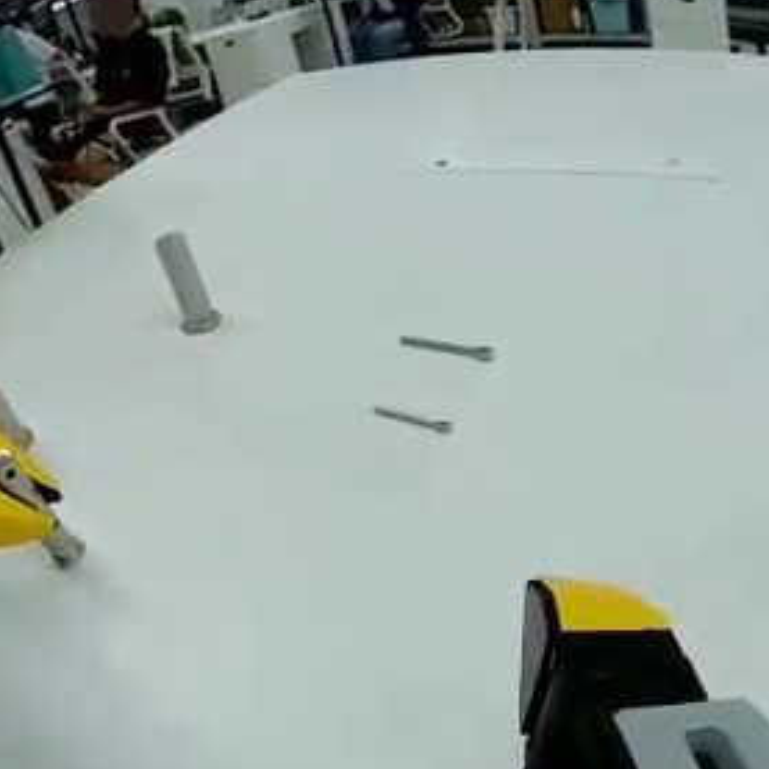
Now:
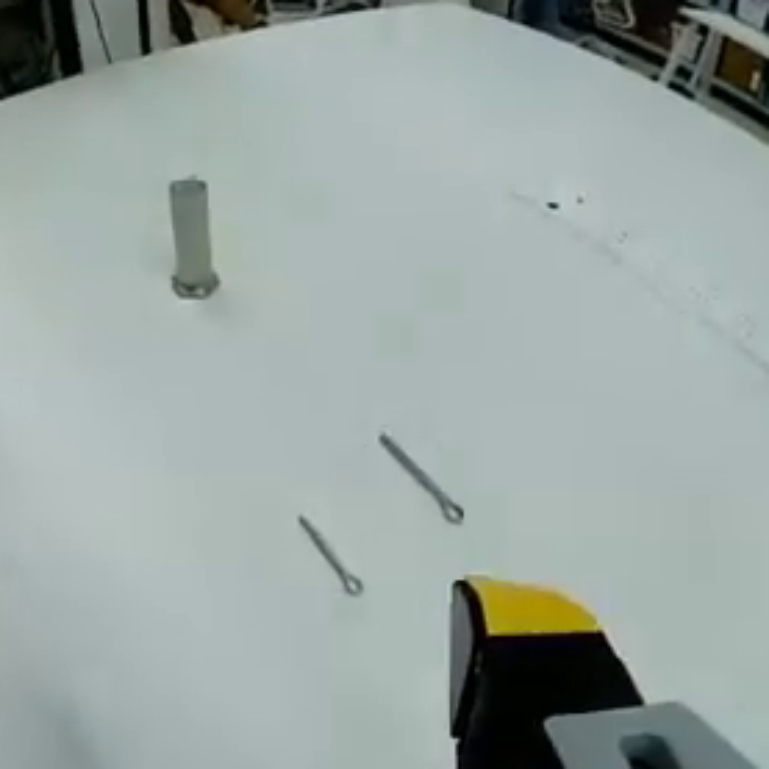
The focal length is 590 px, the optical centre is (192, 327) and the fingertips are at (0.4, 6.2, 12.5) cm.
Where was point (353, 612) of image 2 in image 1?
[453, 442]
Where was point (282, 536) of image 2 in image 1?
[368, 425]
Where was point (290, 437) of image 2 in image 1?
[334, 371]
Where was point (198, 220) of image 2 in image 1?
[187, 267]
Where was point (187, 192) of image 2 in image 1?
[171, 247]
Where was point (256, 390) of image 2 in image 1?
[291, 359]
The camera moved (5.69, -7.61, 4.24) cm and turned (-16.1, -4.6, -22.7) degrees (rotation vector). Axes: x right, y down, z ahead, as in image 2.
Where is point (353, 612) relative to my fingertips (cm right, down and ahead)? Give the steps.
Match in image 1: (453, 442)
Lens distortion: large, but it has little effect on this depth
Without the rotation = (453, 442) rotated by (16.1, 4.6, 22.7) degrees = (466, 381)
Disparity in y = 381 - 612 = -231 px
Pixels from centre = 381 - 327 = 54 px
Depth = (focal length * move down - pixels from centre * move ahead) / disparity = (590 * (-7.61) - 54 * 4.24) / (-231) = (-4489.9 - 228.96) / (-231) = -4718.86 / (-231) = 20.4 cm
Right of the camera: about 6.3 cm
Down from the camera: about 11.1 cm
Offset = (right, down, depth) - fingertips = (6.3, 11.1, 20.4) - (0.4, 6.2, 12.5) = (5.9, 4.9, 7.9) cm
Would the fingertips close on that exact spot? no
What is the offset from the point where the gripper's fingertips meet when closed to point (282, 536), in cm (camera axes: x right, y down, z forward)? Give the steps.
Match in image 1: (368, 425)
Lens distortion: small
Without the rotation = (368, 425) rotated by (16.1, 4.6, 22.7) degrees = (396, 333)
Disparity in y = 333 - 536 = -203 px
Pixels from centre = 333 - 327 = 6 px
Depth = (focal length * move down - pixels from centre * move ahead) / disparity = (590 * (-7.61) - 6 * 4.24) / (-203) = (-4489.9 - 25.44) / (-203) = -4515.34 / (-203) = 22.2 cm
Right of the camera: about 3.6 cm
Down from the camera: about 8.4 cm
Offset = (right, down, depth) - fingertips = (3.6, 8.4, 22.2) - (0.4, 6.2, 12.5) = (3.2, 2.2, 9.7) cm
Would the fingertips close on that exact spot? no
